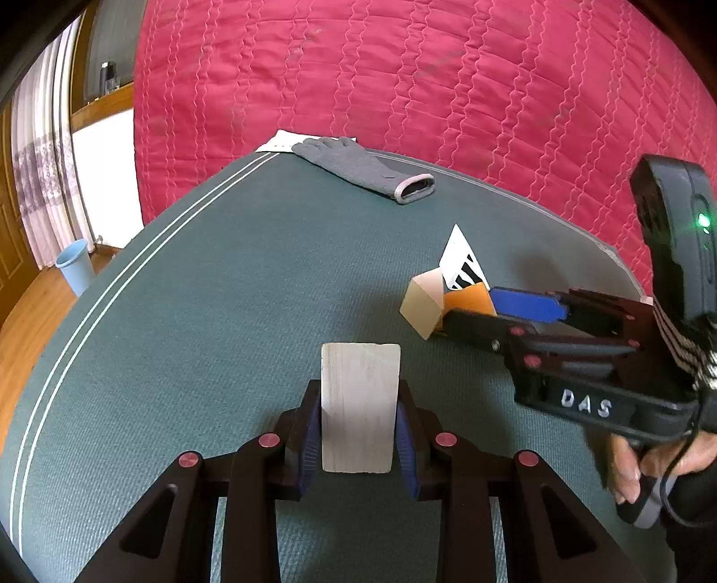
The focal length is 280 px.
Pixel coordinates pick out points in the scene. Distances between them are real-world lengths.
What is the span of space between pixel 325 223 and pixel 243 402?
170 mm

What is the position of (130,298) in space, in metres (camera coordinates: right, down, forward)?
(-0.163, -0.012, 0.146)

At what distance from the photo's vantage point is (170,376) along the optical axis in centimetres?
12.1

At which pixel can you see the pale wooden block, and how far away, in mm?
(360,405), 102 mm

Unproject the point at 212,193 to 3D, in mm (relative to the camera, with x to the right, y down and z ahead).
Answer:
(-161, -132, 249)

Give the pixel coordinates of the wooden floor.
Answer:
[30, 314]

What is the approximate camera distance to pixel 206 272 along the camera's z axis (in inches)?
6.83

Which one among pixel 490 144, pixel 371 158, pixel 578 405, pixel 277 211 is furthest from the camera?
pixel 490 144

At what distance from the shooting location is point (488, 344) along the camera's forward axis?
0.127 m

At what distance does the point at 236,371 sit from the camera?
0.432 feet

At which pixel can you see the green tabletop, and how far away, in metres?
(201, 287), 0.164 metres

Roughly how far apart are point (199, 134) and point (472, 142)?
0.544m

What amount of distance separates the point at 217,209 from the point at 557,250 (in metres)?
0.422

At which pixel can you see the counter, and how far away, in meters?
(224, 278), 0.172 meters

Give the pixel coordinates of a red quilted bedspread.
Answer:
[425,75]

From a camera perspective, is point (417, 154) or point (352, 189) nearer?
point (352, 189)

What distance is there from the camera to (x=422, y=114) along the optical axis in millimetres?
375

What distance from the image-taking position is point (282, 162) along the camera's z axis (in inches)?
12.89

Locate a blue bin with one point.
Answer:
[75, 266]

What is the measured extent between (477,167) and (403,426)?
501 mm

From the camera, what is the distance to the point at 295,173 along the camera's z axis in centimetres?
30.5

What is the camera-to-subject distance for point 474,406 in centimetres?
14.0

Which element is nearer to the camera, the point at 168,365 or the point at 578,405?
the point at 578,405
